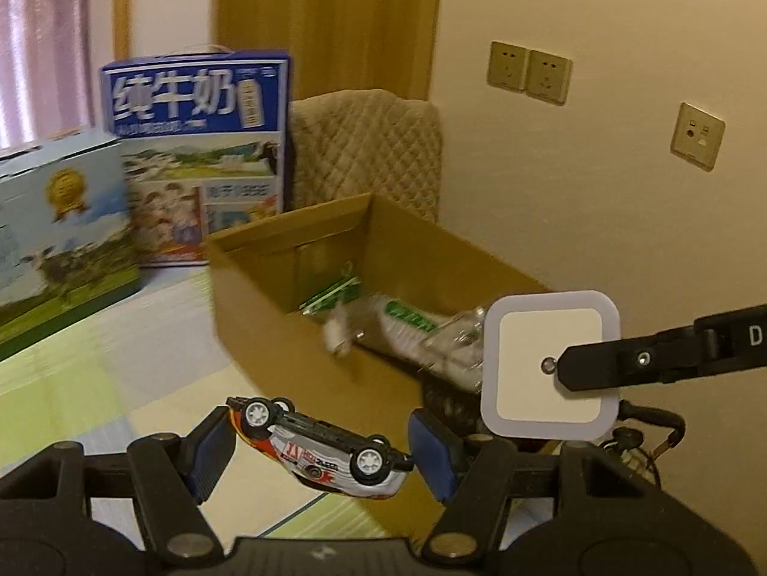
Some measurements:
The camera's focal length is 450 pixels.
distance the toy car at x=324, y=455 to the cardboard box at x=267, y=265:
35 centimetres
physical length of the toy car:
6 centimetres
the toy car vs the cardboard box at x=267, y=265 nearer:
the toy car
